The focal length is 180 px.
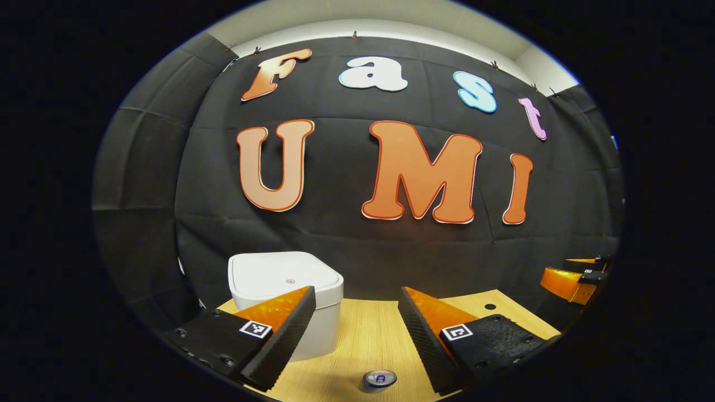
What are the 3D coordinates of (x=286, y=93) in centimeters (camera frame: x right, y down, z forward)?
(-25.3, -45.4, 47.4)

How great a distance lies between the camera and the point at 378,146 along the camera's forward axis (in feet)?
1.56

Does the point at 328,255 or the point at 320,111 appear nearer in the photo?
the point at 320,111

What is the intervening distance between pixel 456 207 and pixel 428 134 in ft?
0.88

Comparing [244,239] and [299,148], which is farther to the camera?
[244,239]

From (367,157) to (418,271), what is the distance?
46.6 centimetres

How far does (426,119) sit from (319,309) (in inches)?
24.54

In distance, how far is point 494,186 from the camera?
0.49 meters

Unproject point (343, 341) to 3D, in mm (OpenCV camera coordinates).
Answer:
(-43, 457, 391)

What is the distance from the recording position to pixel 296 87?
0.47 metres

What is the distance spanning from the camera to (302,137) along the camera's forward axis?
46.4 cm

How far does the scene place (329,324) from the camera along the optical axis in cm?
30.1

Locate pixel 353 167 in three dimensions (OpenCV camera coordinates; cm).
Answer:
(-1.4, -12.7, 49.2)

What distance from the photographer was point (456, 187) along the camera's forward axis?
0.48m

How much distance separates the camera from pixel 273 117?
0.49m

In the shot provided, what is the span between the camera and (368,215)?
518mm

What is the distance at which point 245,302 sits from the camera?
0.20 meters

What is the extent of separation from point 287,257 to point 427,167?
1.536 ft

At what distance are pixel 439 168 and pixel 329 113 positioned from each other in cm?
38.1

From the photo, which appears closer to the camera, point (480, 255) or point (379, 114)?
point (379, 114)

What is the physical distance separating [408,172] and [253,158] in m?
0.50
